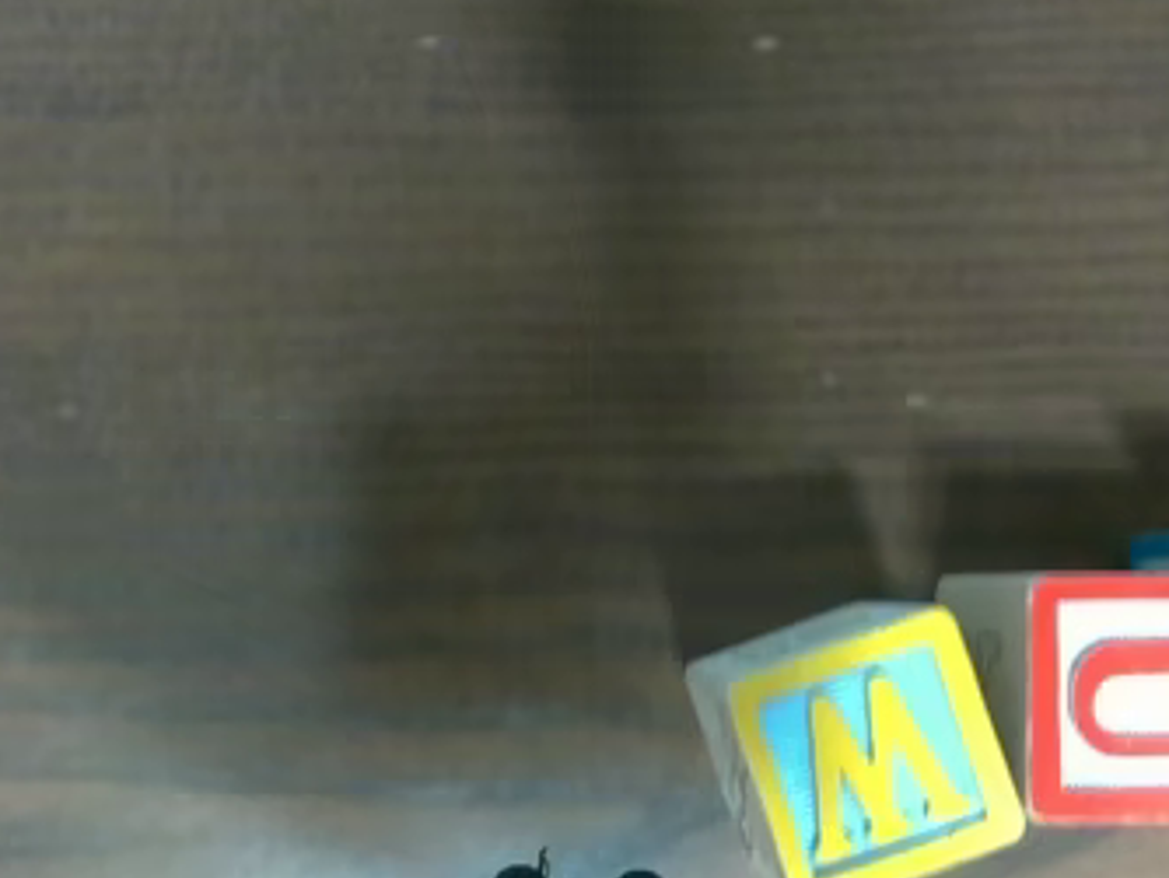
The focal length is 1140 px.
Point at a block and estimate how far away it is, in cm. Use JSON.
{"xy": [1111, 648], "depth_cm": 13.6}
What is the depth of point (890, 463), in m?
0.17
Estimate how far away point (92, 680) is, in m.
0.16
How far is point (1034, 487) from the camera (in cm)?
17.0
